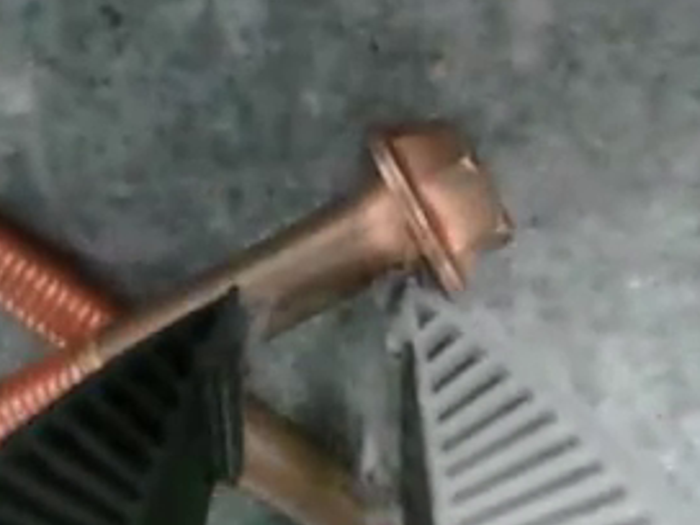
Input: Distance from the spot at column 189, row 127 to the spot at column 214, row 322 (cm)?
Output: 2.1 cm
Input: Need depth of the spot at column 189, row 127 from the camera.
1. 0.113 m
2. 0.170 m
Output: 1. 0.113 m
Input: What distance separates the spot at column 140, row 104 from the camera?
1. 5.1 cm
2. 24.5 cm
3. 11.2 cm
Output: 3. 11.2 cm
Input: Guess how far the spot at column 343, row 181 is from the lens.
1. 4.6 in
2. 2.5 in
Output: 1. 4.6 in
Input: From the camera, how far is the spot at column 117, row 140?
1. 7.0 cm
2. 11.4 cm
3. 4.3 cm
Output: 2. 11.4 cm
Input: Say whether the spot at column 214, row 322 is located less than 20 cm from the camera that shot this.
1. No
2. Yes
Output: 2. Yes
